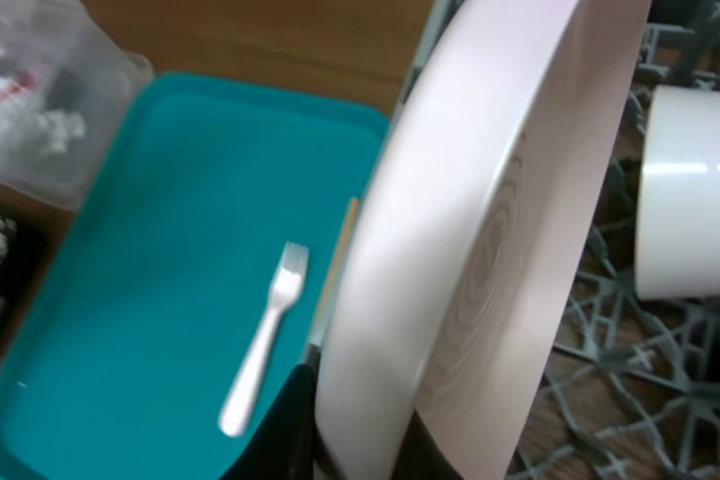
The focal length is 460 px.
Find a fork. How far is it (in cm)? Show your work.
Pixel: (284, 292)
Edge pixels: (229, 436), (301, 245)
Span in the image = sqrt((301 - 229)**2 + (436 - 245)**2) = 204 px
Physical span ~ 16.1 cm
Distance from the camera = focal length * physical span / span in the image = 460 * 16.1 / 204 = 36.3 cm
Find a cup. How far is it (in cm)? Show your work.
Pixel: (713, 130)
Edge pixels: (697, 295), (718, 94)
Span in the image = sqrt((718 - 697)**2 + (295 - 94)**2) = 202 px
Physical span ~ 9.6 cm
Distance from the camera = focal length * physical span / span in the image = 460 * 9.6 / 202 = 21.9 cm
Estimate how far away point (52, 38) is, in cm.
54.0
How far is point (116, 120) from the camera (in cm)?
50.0
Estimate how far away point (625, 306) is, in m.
0.300
